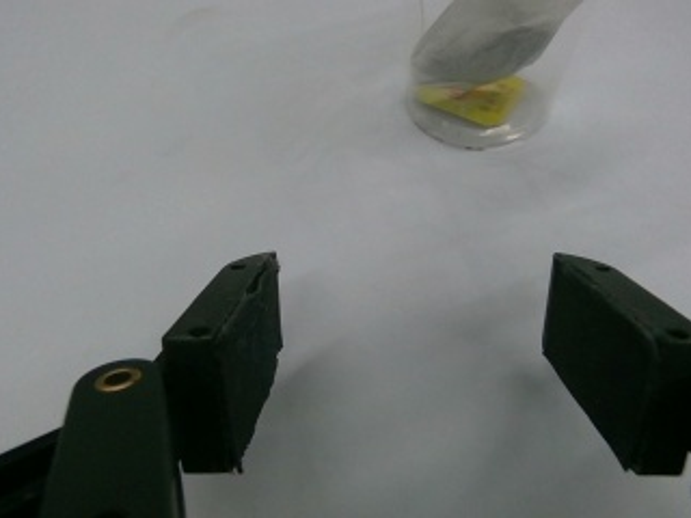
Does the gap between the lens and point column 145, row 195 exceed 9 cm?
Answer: Yes.
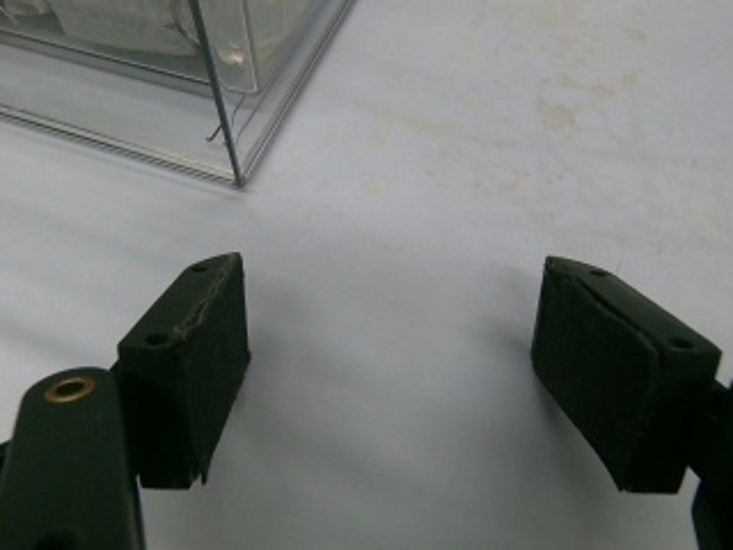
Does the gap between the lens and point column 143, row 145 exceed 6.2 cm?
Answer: Yes.
